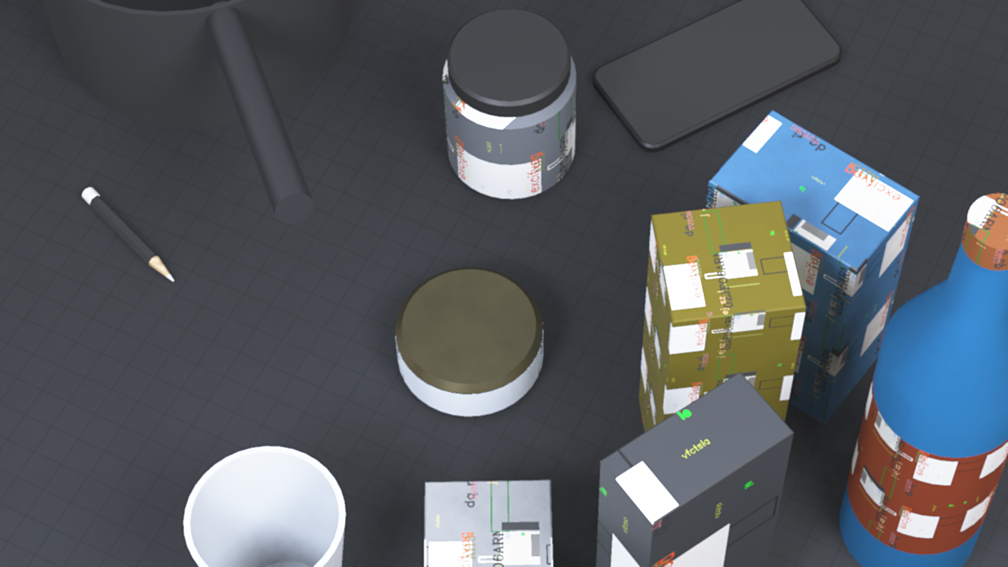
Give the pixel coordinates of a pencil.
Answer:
(124, 231)

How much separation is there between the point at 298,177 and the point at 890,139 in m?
0.395

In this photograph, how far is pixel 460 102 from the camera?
128.3 cm

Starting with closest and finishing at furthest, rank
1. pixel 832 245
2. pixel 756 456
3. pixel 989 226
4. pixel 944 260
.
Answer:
1. pixel 989 226
2. pixel 756 456
3. pixel 832 245
4. pixel 944 260

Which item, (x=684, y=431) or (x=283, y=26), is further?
(x=283, y=26)

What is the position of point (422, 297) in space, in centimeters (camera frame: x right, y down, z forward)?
(-4.7, 0.8, 126.5)

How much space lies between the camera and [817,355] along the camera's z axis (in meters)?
1.204

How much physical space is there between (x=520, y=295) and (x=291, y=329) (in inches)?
5.51

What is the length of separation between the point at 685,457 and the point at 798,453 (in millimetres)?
228

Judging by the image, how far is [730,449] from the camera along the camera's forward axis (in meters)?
1.035

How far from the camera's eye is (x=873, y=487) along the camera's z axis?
1.138 metres

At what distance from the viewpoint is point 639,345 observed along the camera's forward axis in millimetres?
1286

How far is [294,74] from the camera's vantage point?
1.369 meters

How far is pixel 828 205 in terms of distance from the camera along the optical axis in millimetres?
1139

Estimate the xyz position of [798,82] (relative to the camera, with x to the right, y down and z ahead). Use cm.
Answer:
(18.6, -12.7, 138.3)

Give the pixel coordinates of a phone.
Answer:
(714, 69)

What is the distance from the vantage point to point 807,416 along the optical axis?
4.130 ft

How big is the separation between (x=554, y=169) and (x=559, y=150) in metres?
0.016

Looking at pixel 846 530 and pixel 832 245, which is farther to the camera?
pixel 846 530
